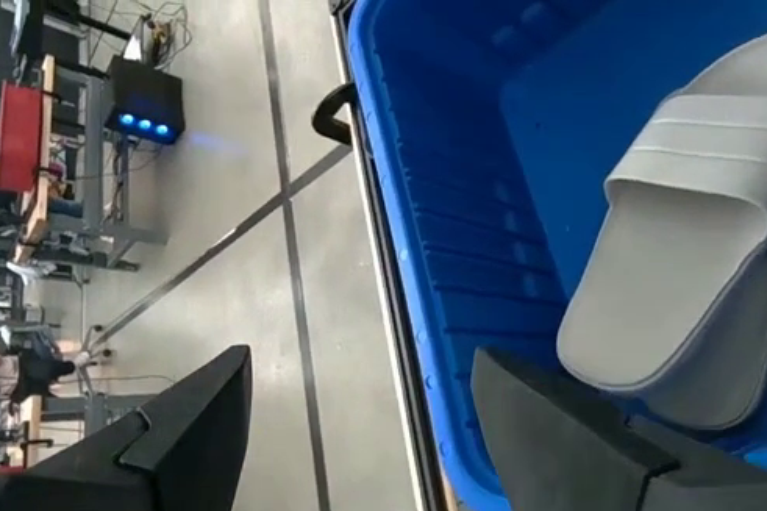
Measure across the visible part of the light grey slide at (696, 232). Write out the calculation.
Physical size ≈ 25.2 cm
Endpoints: (650, 407), (747, 44)
Size in pixels = √((747 − 650)² + (407 − 44)²) = 376 px
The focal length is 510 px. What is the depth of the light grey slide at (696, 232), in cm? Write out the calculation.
Distance from the camera = focal length × physical size / size in pixels = 510 × 25.2 / 376 = 34.2 cm
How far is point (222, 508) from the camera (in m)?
0.084
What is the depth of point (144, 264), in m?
3.951
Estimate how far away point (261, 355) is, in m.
2.559
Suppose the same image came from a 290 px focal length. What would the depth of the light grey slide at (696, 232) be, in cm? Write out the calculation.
Distance from the camera = focal length × physical size / size in pixels = 290 × 25.2 / 376 = 19.4 cm
